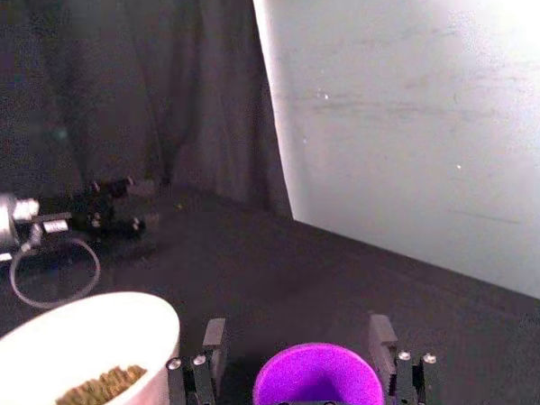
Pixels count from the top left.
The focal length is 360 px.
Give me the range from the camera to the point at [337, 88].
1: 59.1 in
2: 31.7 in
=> 2
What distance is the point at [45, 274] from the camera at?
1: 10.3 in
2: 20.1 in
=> 2
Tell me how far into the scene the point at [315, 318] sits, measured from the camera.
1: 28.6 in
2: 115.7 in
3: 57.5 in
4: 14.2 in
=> 4
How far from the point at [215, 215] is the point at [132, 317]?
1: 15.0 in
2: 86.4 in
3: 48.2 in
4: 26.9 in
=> 1
